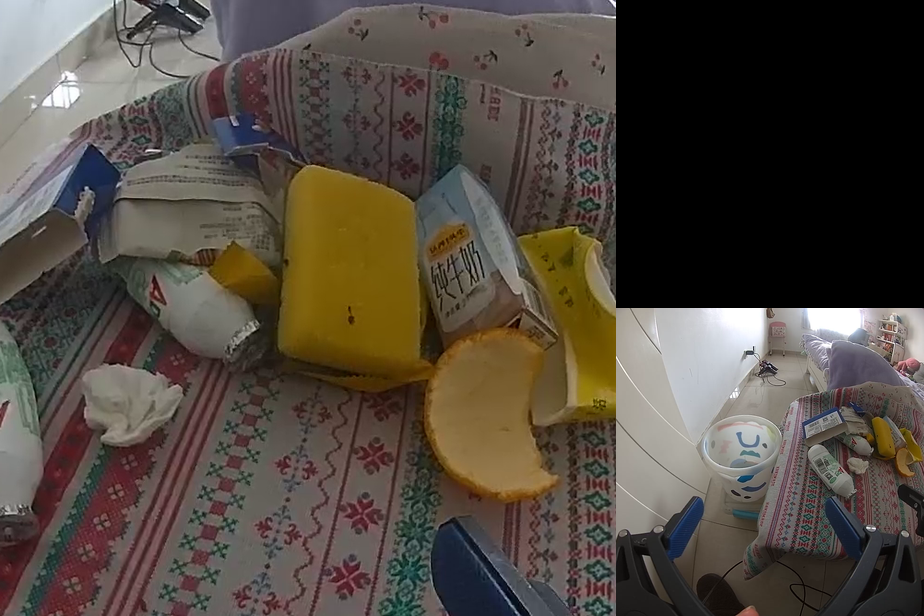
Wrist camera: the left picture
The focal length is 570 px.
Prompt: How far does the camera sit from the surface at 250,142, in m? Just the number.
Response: 0.303

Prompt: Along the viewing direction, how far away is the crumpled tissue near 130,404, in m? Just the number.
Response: 0.246

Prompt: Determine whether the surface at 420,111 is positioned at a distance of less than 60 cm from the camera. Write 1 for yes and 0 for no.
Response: 1

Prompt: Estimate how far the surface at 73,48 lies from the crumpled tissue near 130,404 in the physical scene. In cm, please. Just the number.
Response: 134.1

